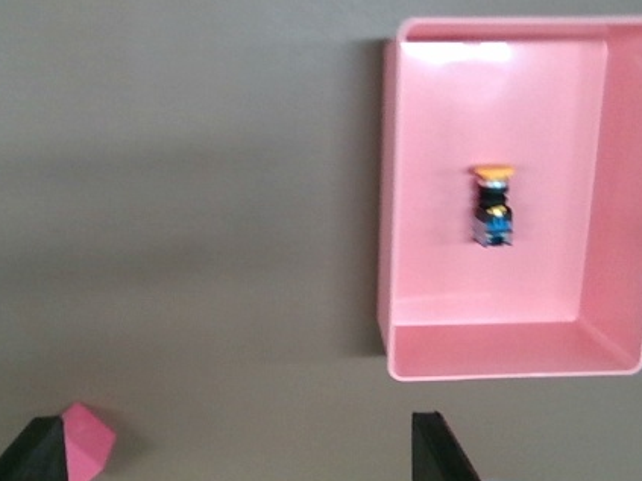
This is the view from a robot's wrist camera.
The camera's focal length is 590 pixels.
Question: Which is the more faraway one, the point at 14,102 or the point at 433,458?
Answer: The point at 14,102.

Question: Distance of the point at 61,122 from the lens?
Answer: 56.0 cm.

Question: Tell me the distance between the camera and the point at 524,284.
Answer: 65.1 cm.

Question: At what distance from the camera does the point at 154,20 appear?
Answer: 54.2 cm.

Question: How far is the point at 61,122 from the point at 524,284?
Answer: 51.1 cm.

